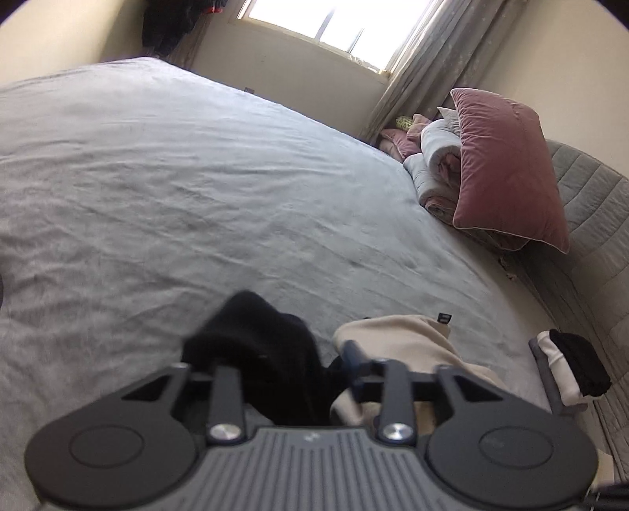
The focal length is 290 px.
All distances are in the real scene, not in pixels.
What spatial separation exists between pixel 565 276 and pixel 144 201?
1174 millimetres

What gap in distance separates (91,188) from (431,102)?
2399mm

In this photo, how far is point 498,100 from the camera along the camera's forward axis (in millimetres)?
787

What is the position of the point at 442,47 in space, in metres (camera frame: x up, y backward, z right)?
(1.795, -1.607, 1.018)

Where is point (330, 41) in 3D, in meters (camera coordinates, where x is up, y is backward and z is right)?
(1.971, -1.886, 0.154)

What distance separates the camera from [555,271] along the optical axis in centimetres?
78.7

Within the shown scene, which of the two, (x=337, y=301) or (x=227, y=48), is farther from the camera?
(x=227, y=48)

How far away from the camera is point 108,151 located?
1.184ft

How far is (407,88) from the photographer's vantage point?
1.84 meters

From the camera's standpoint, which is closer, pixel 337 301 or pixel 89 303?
pixel 89 303

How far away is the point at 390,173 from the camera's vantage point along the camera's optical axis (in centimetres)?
107.6

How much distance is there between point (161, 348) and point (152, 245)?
12.6 centimetres

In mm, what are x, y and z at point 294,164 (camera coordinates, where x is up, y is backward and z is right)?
(259, -648, -41)

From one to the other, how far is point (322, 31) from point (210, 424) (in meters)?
2.70

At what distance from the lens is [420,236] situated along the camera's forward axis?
67.1cm

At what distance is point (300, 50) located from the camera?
1.85m

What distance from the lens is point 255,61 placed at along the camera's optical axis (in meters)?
1.90

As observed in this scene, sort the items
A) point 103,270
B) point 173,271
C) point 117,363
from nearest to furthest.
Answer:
point 117,363
point 103,270
point 173,271

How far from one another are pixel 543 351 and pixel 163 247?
2.322 feet

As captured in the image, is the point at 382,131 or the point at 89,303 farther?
the point at 382,131

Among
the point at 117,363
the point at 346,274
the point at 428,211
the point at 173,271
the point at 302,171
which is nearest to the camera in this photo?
the point at 117,363

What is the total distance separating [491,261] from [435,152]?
0.42 m

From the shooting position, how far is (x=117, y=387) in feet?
0.54
